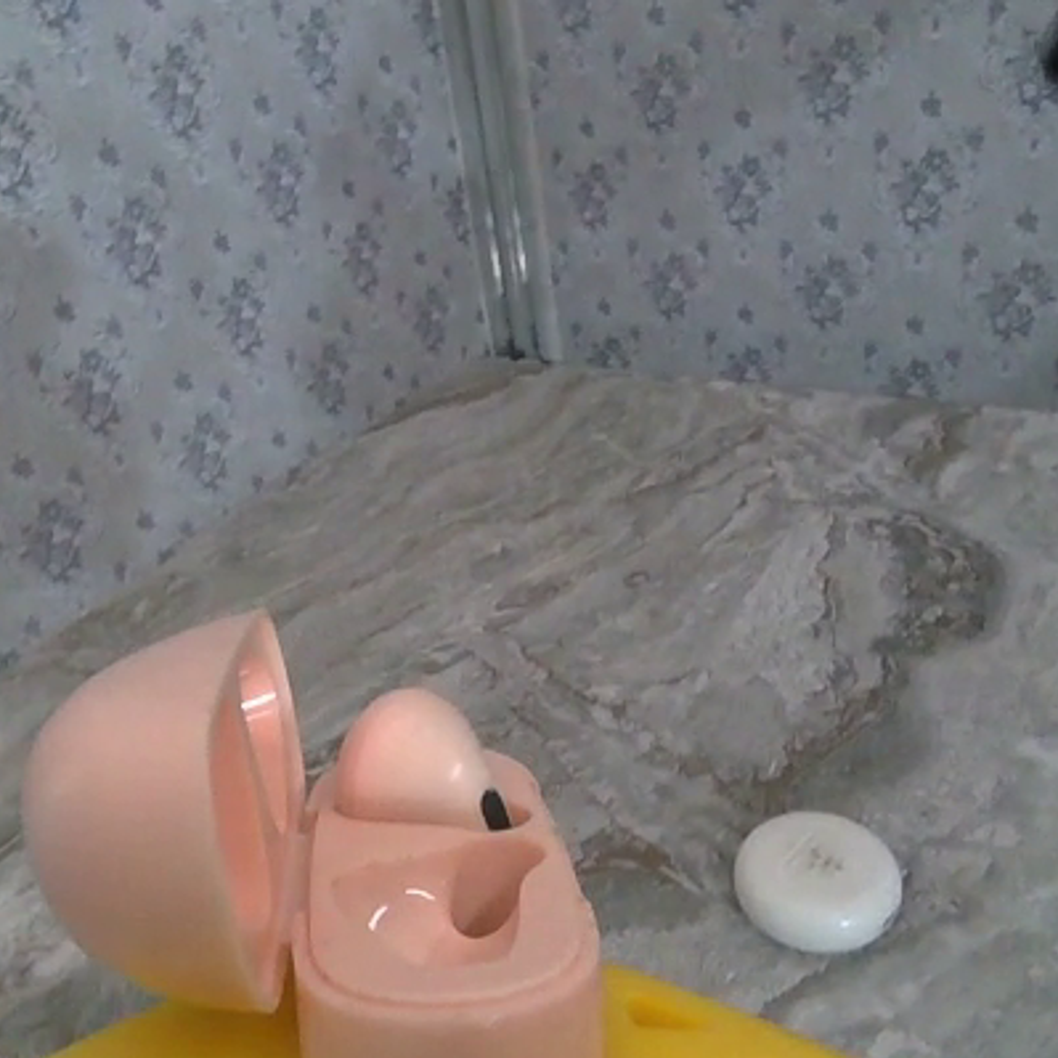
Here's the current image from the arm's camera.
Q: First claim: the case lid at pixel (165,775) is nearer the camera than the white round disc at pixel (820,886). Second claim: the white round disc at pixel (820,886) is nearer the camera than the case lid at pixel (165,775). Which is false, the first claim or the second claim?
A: the second claim
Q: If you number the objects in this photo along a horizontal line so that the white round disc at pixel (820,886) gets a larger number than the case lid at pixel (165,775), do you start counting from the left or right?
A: left
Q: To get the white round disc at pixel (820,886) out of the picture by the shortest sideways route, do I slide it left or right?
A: right
